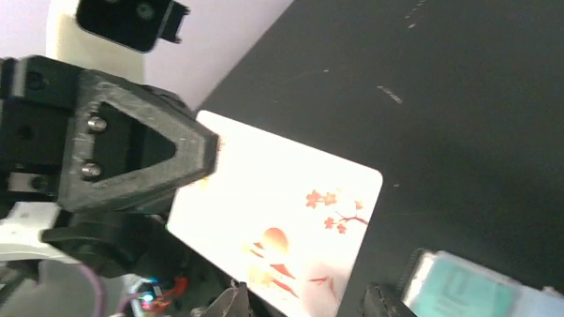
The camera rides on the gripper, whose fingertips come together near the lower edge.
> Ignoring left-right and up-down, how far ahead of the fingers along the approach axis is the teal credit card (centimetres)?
roughly 11.6 cm
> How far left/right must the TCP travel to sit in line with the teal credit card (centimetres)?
right by 10.9 cm
